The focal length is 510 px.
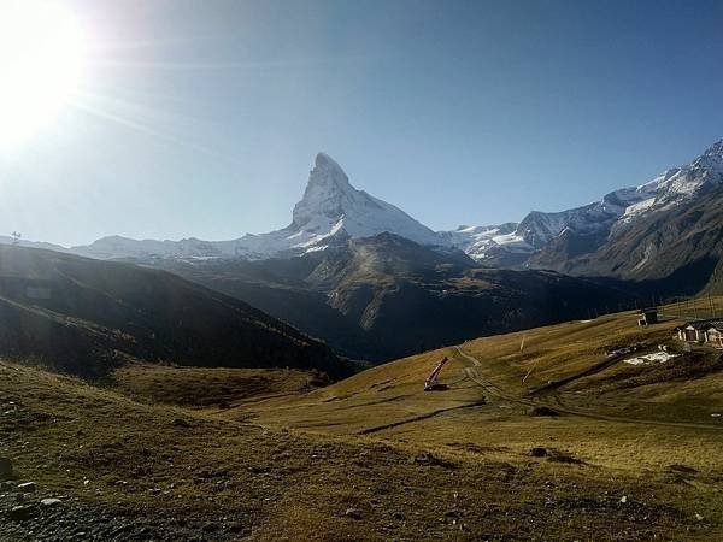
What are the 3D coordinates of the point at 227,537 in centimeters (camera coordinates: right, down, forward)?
(-493, 980, 1866)

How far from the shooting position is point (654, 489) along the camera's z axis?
103 feet

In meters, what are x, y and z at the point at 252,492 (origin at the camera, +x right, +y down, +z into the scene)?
(-5.05, 10.23, 23.52)

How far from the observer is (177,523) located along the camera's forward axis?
63.2ft

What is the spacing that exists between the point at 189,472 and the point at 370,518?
9.46m

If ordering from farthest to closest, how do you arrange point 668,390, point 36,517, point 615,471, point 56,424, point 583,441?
point 668,390, point 583,441, point 615,471, point 56,424, point 36,517

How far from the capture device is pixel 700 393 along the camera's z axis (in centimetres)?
7475

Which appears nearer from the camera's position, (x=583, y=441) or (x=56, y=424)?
(x=56, y=424)

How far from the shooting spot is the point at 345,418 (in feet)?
258

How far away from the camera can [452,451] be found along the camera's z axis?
43062 millimetres

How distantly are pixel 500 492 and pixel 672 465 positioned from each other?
2520cm

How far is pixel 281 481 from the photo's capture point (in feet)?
84.3

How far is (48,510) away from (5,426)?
10499 mm

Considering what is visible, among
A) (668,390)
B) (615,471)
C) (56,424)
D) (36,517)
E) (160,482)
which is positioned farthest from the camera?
(668,390)

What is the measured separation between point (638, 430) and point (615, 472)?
31482 millimetres

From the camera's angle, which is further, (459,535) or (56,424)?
(56,424)

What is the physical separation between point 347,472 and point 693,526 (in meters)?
17.6

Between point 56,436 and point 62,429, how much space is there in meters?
1.28

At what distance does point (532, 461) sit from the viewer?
39250mm

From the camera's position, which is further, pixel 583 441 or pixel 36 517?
pixel 583 441

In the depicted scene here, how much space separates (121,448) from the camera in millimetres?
26719

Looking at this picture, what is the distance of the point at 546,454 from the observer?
44.9m

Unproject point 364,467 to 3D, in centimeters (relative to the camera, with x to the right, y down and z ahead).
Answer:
(18, 1168, 3011)
